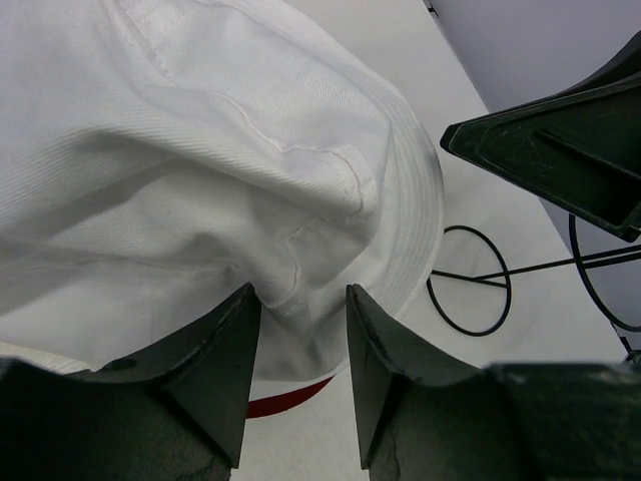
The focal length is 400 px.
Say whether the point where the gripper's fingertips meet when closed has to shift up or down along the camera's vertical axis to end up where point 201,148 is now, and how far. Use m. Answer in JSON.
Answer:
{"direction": "up", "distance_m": 0.046}

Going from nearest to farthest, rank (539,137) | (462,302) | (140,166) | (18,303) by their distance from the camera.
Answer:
1. (140,166)
2. (18,303)
3. (539,137)
4. (462,302)

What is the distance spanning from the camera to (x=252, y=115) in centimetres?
14.0

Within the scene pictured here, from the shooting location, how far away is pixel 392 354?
8.1 centimetres

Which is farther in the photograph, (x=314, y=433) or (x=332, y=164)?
(x=314, y=433)

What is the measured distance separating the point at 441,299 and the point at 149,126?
43.0cm

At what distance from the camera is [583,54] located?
55.5cm

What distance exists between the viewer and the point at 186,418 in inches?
2.62

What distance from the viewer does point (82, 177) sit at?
0.117 metres

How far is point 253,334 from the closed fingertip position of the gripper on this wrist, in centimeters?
2.9

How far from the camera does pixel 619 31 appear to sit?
51.6 cm

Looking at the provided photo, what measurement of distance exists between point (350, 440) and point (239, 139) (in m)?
0.350

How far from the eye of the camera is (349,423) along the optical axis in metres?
0.389

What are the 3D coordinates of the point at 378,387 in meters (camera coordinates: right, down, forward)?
(0.011, 0.026, 0.071)

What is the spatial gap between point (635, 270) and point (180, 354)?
75.8 cm

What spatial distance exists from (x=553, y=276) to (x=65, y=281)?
0.625 meters

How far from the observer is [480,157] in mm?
182

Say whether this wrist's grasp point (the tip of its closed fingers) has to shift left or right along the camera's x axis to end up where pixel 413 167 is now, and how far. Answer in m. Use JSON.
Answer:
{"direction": "right", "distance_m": 0.049}

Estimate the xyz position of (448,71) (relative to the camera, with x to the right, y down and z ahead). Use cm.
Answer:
(20.2, -26.9, 60.8)

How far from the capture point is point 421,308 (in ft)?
1.526

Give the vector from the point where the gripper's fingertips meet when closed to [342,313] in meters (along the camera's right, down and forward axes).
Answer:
(0.014, 0.009, 0.000)

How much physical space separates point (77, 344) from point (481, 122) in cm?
19.7

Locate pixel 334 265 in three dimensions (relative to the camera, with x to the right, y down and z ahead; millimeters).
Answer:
(6, 7, 142)

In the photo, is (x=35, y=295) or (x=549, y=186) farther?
(x=549, y=186)

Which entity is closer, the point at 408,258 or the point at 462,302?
the point at 408,258

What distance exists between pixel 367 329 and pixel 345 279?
5.1 cm

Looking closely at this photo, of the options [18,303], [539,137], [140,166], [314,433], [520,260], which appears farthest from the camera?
[520,260]
